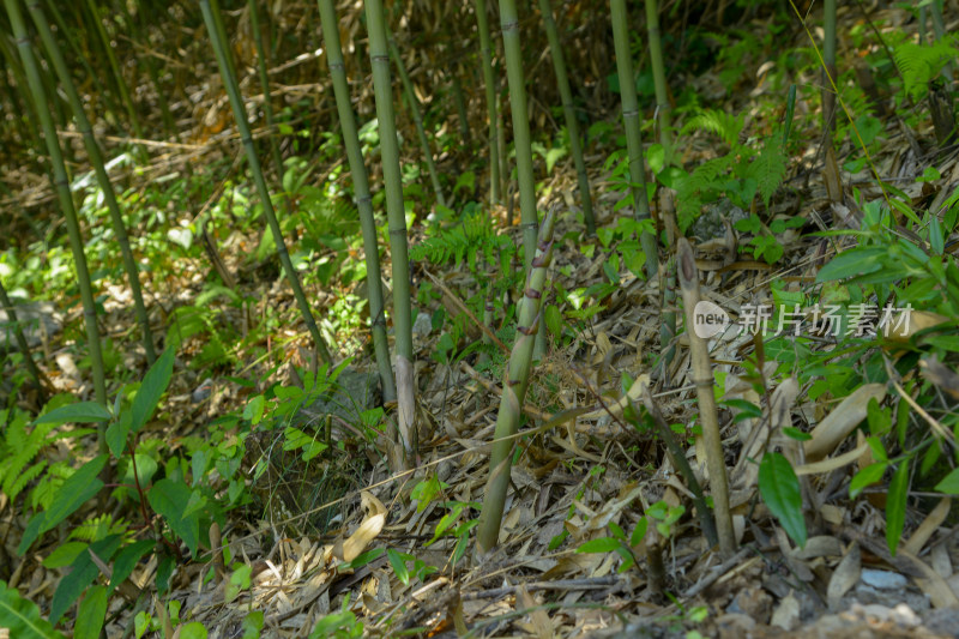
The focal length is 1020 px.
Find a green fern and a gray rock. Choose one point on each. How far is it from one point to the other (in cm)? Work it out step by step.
Green fern: pixel (463, 243), depth ~ 290.2 cm
Gray rock: pixel (345, 398), depth ~ 294.7 cm
Gap in the image plane ~ 55.9 cm
Depth gap = 294.7 - 290.2 = 4.5 cm
Distance = sqrt(gap in the image plane**2 + depth gap**2) = sqrt(55.9**2 + 4.5**2) = 56.1 cm
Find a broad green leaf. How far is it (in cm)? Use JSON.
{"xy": [783, 495], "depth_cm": 183.3}
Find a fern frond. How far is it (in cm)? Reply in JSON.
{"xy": [768, 169], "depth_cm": 283.0}
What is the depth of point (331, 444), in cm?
275.9
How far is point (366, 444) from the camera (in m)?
2.749
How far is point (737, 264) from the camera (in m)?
2.853
